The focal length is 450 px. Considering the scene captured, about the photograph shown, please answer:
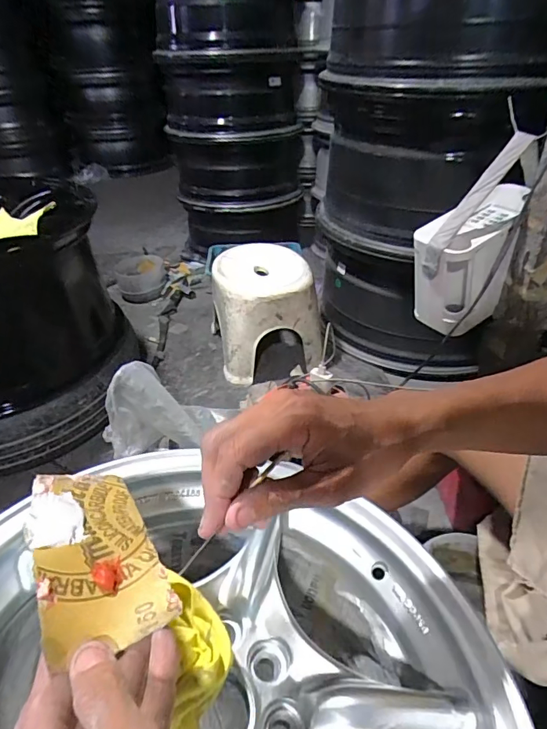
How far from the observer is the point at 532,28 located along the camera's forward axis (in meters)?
0.645

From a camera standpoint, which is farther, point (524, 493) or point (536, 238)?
point (536, 238)

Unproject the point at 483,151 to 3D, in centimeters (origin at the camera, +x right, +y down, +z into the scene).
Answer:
(35.3, -35.8, 74.9)

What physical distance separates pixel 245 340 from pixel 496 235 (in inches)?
20.55

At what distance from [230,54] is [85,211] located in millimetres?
496

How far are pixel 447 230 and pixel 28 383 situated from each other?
30.21 inches

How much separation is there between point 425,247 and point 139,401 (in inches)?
19.66

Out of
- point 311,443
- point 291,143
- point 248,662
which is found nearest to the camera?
point 311,443

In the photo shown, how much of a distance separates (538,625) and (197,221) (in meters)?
1.310

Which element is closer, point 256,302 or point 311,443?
point 311,443

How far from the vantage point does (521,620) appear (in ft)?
1.780

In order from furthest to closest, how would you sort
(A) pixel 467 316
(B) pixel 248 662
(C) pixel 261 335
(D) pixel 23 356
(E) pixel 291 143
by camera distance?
(E) pixel 291 143 > (C) pixel 261 335 > (D) pixel 23 356 > (A) pixel 467 316 > (B) pixel 248 662

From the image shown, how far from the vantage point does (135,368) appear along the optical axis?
2.397ft

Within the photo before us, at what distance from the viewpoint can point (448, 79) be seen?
668 mm

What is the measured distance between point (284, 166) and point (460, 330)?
881mm

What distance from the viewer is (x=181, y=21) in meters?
1.088

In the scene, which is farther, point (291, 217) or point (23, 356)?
point (291, 217)

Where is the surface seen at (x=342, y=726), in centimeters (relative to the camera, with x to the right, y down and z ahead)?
(4.3, 22.6, 27.8)

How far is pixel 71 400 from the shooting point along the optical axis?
82.8 cm

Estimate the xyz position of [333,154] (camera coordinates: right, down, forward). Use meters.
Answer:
(0.127, -0.445, 0.944)

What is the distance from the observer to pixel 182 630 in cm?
30.5

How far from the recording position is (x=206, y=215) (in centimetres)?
134.4

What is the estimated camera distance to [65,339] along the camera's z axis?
0.880 m
